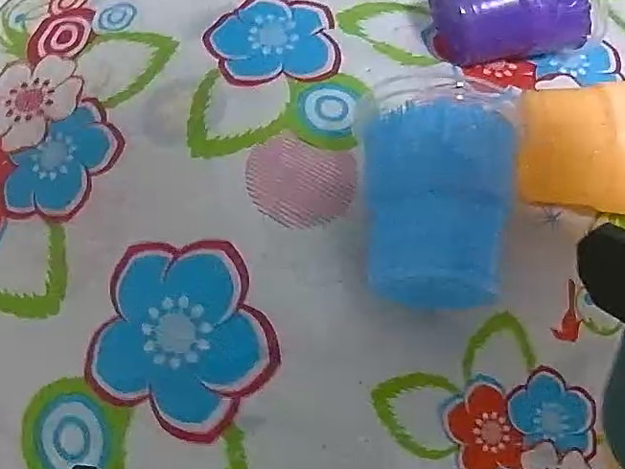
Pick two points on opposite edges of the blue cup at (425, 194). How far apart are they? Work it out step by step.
True span ≈ 6.1 cm
Edges: (363, 194), (514, 194)
Span in pixels = 514 − 363 = 151 px
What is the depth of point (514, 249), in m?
0.268
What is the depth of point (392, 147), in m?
0.222
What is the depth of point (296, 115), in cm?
29.8
